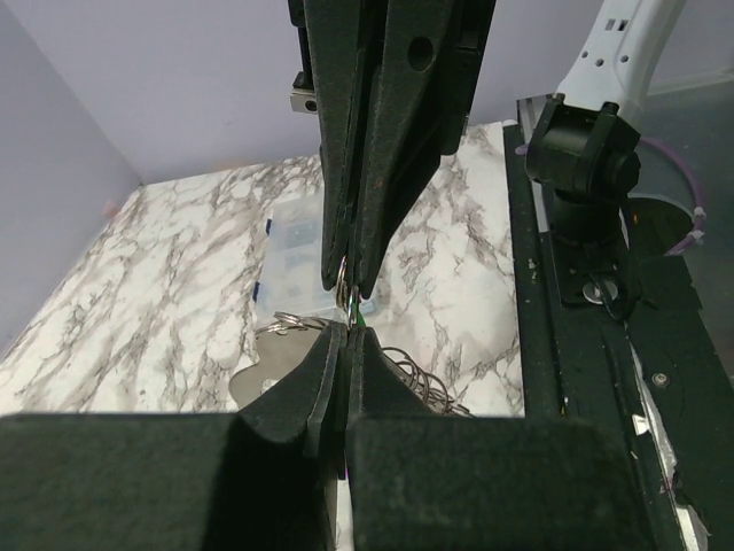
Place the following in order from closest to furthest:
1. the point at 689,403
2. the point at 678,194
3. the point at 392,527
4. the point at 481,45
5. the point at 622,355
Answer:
the point at 392,527, the point at 481,45, the point at 689,403, the point at 622,355, the point at 678,194

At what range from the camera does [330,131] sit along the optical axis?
14.6cm

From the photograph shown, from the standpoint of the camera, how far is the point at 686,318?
39.0 centimetres

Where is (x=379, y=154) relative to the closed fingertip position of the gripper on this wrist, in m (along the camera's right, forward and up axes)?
(0.009, -0.004, 0.060)

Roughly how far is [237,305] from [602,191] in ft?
1.400

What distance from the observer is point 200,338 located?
54.9cm

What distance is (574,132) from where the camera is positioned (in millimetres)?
381

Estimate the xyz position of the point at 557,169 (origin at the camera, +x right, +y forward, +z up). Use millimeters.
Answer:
(165, 395, 99)

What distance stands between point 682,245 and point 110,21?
2.769 ft

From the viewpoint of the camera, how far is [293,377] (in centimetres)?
10.1

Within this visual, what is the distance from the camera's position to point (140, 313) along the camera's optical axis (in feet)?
2.020

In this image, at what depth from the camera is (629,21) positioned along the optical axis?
35.5 cm

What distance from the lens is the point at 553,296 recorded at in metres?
0.449

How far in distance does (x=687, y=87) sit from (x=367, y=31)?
2.204 ft

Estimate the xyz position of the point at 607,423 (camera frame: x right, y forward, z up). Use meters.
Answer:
(0.188, 0.355, -0.113)

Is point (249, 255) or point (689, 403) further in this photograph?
point (249, 255)

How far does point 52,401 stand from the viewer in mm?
547

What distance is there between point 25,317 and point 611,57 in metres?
0.833

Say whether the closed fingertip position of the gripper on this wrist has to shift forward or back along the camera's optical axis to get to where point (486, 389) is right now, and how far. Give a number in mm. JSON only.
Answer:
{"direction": "forward", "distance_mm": 252}

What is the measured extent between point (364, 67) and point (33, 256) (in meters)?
0.778

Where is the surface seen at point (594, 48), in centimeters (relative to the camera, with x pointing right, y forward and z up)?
(18.8, 37.3, 19.5)

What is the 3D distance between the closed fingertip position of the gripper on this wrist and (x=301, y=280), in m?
0.386

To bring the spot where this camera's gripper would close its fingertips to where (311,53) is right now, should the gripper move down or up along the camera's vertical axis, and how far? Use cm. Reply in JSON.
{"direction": "up", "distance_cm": 9.1}

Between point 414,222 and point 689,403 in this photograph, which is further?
point 414,222

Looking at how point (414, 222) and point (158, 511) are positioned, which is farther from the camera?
point (414, 222)

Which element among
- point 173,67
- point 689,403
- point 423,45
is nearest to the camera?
point 423,45

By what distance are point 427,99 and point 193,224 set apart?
65.3 centimetres
